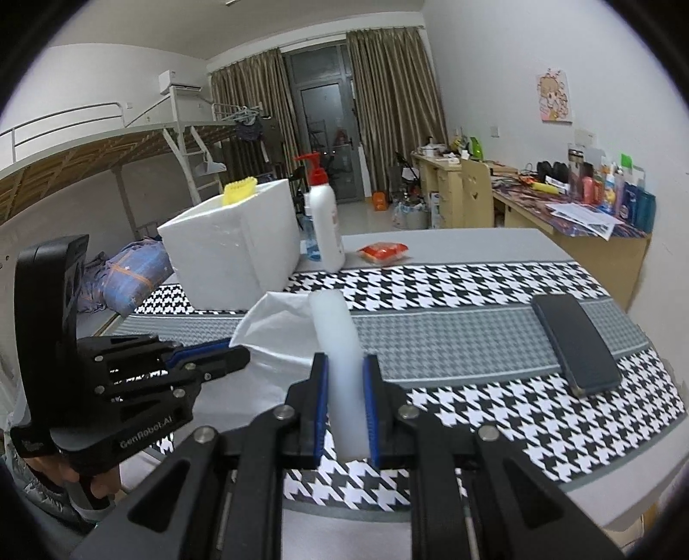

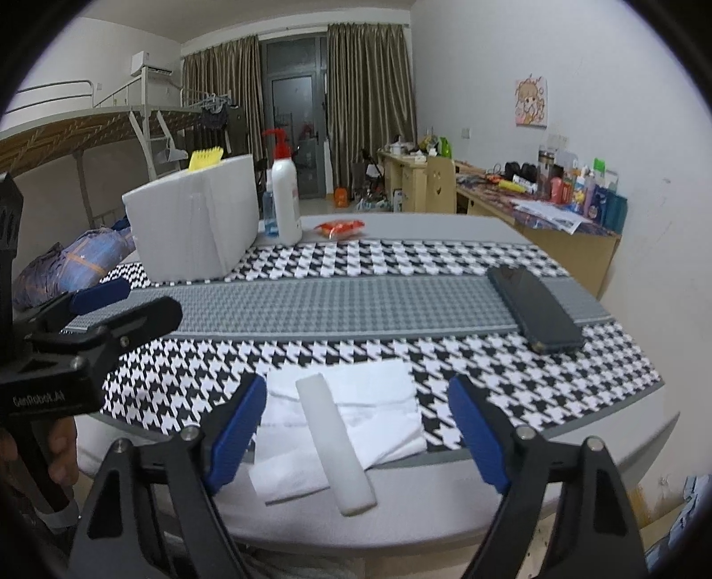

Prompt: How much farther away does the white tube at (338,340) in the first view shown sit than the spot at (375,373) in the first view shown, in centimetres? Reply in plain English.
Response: Approximately 3.1cm.

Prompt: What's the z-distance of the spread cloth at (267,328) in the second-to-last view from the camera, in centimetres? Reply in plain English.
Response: The spread cloth at (267,328) in the second-to-last view sits about 17.7cm away.

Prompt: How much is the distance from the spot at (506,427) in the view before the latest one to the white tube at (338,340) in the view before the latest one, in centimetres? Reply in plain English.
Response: About 16.7cm apart.

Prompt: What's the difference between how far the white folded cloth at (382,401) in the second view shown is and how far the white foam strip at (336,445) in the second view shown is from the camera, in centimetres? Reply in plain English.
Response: That's about 3.1cm.

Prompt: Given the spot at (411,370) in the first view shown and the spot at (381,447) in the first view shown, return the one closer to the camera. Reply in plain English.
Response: the spot at (381,447) in the first view shown

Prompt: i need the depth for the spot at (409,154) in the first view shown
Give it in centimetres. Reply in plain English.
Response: Its depth is about 324.4cm.

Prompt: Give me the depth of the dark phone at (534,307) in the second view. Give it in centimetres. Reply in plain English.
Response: Maybe 26.2cm.

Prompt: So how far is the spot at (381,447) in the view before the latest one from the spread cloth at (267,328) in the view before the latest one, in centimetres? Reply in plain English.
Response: About 13.2cm apart.

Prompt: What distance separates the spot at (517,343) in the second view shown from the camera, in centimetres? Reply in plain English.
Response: That's 23.5cm.

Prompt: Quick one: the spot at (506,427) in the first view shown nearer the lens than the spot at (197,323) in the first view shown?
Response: yes

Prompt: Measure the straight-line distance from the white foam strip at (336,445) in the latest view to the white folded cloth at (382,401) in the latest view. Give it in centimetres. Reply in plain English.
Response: They're about 4.9cm apart.

